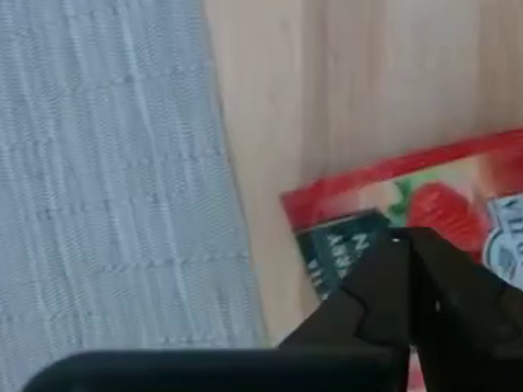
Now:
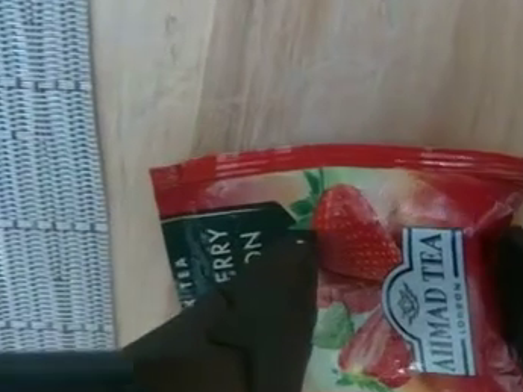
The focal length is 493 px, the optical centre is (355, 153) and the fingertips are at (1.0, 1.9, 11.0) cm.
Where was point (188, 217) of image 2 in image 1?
[313, 228]
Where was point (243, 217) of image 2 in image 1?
[352, 223]
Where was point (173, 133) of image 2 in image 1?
[288, 171]
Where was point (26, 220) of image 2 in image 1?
[194, 255]
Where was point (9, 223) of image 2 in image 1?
[184, 259]
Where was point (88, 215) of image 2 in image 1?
[236, 240]
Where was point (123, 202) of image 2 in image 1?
[260, 229]
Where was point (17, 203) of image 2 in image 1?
[187, 244]
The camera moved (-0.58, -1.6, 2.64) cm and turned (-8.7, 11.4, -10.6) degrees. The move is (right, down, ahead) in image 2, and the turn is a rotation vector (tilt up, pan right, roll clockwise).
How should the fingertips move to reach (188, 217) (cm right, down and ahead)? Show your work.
In image 1: (313, 228)
Lens distortion: small
With the camera's turn undone = (313, 228) rotated by (8.7, -11.4, 10.6) degrees = (206, 136)
Shift in y = 136 - 217 = -81 px
Pixels from centre = 136 - 153 = -17 px
Depth = (focal length · move down - pixels from centre · move ahead) / shift = (493 · (-1.6) - (-17) · 2.64) / (-81) = (-788.8 - (-44.88)) / (-81) = -743.92 / (-81) = 9.2 cm
Right of the camera = (x - centre x) · depth / focal length = (188 - 355) · 9.2 / 493 = -3.1 cm
Down from the camera = (y - centre y) · depth / focal length = (217 - 153) · 9.2 / 493 = 1.2 cm
From the fingertips = (right, down, depth) - fingertips = (-3.1, 1.2, 9.2) - (1.0, 1.9, 11.0) = (-4.1, -0.7, -1.8) cm
Between the fingers? maybe
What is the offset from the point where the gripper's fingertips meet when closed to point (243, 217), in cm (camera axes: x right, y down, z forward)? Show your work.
In image 1: (352, 223)
Lens distortion: small
With the camera's turn undone = (352, 223) rotated by (8.7, -11.4, 10.6) degrees = (247, 138)
Shift in y = 138 - 217 = -79 px
Pixels from centre = 138 - 153 = -15 px
Depth = (focal length · move down - pixels from centre · move ahead) / shift = (493 · (-1.6) - (-15) · 2.64) / (-79) = (-788.8 - (-39.6)) / (-79) = -749.2 / (-79) = 9.5 cm
Right of the camera = (x - centre x) · depth / focal length = (243 - 355) · 9.5 / 493 = -2.2 cm
Down from the camera = (y - centre y) · depth / focal length = (217 - 153) · 9.5 / 493 = 1.2 cm
From the fingertips = (right, down, depth) - fingertips = (-2.2, 1.2, 9.5) - (1.0, 1.9, 11.0) = (-3.2, -0.7, -1.5) cm
Between the fingers? maybe
